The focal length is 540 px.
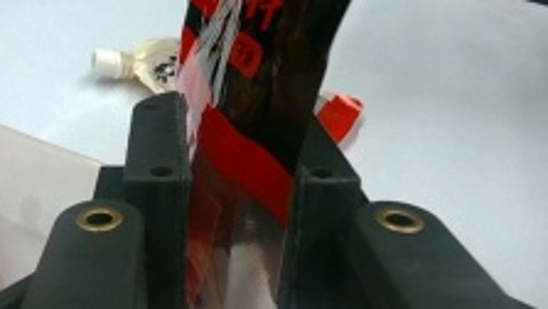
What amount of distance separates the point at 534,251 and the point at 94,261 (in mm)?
294

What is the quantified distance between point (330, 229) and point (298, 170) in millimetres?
10

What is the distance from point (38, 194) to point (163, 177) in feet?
0.576

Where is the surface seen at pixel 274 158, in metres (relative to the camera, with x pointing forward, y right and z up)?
(0.082, 0.000, -0.001)

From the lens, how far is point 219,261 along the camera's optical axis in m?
0.089

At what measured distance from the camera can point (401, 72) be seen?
0.445 metres

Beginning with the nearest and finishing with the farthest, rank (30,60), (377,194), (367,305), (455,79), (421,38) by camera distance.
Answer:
1. (367,305)
2. (377,194)
3. (30,60)
4. (455,79)
5. (421,38)

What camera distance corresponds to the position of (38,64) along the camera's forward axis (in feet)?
1.184

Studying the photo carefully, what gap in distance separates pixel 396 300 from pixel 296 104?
0.096ft

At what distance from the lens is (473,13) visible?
1.866ft

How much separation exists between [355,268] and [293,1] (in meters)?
0.039

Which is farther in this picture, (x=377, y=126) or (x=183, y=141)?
(x=377, y=126)

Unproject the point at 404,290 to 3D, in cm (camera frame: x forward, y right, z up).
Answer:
(6.7, 1.5, -1.6)

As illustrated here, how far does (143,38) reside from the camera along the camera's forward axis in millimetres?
416

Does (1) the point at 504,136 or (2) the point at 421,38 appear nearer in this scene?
(1) the point at 504,136

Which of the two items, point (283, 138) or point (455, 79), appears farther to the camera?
point (455, 79)

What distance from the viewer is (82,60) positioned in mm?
375

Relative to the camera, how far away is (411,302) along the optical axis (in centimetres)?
6.5

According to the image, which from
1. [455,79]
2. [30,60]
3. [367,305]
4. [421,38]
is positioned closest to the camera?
[367,305]

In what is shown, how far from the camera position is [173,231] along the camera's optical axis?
0.084m

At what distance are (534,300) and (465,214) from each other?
0.058 m

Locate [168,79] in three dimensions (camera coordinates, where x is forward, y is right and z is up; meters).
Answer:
(0.348, -0.071, 0.050)

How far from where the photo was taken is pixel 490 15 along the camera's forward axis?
22.50 inches
